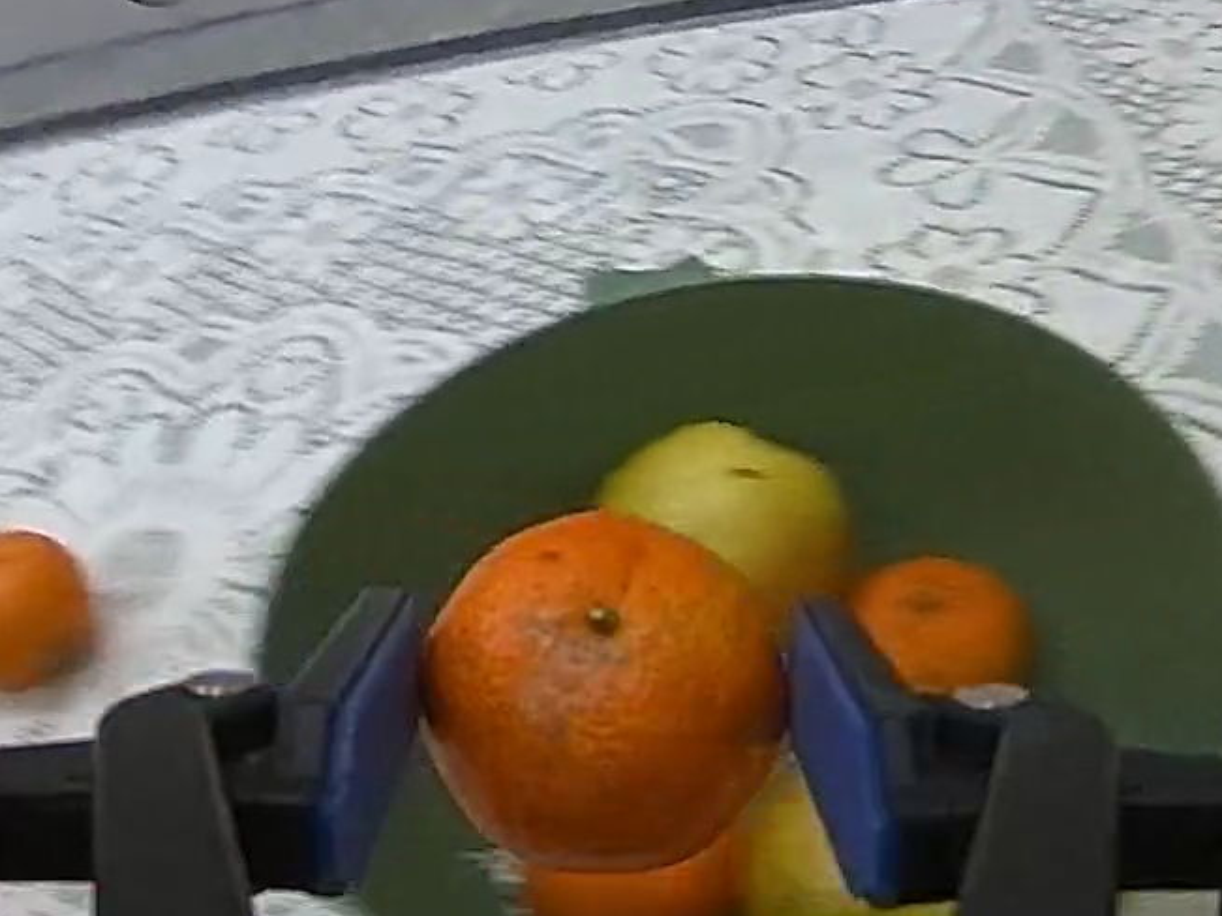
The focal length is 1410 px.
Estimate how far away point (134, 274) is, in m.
0.559
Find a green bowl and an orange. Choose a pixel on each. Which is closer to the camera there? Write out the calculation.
Green bowl: pixel (967, 434), depth ~ 33.3 cm
Orange: pixel (603, 695), depth ~ 13.5 cm
Comparison: 13.5 < 33.3
Closer: orange
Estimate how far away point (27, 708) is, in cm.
37.4
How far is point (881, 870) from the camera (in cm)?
10.0
